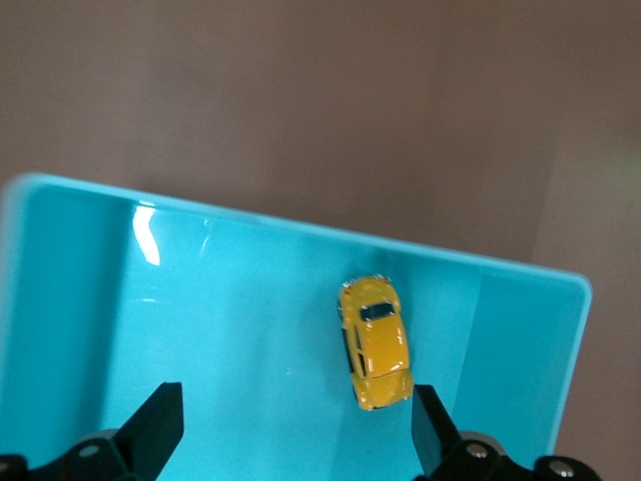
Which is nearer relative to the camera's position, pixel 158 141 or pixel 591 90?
pixel 158 141

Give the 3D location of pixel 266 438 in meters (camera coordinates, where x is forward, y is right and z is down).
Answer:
(0.302, -0.044, 0.151)

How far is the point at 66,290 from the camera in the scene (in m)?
0.22

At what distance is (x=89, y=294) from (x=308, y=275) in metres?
0.15

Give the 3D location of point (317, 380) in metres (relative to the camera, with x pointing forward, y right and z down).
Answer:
(0.306, -0.004, 0.107)

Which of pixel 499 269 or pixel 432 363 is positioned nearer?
pixel 499 269

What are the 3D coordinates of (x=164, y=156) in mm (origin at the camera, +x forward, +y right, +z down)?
(273, -112, -62)

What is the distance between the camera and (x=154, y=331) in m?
0.28

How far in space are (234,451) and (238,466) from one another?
0.042ft

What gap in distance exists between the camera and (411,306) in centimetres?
31.7

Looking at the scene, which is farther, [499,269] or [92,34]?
[92,34]

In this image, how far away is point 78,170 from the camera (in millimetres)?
263

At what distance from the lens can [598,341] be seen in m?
0.36

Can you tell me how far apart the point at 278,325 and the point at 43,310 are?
149 mm

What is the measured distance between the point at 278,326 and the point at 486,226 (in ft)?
0.62

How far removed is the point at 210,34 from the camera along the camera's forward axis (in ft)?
0.89

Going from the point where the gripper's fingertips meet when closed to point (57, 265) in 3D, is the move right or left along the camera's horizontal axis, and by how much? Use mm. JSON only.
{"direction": "left", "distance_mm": 134}

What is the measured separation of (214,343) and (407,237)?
170 millimetres

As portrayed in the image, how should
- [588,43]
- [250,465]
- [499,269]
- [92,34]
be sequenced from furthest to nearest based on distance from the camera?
[588,43]
[250,465]
[92,34]
[499,269]

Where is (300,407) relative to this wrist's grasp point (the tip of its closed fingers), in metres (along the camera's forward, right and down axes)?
(0.141, -0.008, 0.066)

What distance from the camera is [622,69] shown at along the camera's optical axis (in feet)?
1.11

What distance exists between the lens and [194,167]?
27.7 centimetres

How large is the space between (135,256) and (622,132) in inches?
16.57

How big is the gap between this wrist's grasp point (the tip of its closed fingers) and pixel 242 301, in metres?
0.14

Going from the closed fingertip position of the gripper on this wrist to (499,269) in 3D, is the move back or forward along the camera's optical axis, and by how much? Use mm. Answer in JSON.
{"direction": "forward", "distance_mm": 63}

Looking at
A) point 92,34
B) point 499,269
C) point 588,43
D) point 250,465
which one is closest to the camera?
point 499,269

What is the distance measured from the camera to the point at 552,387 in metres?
0.25
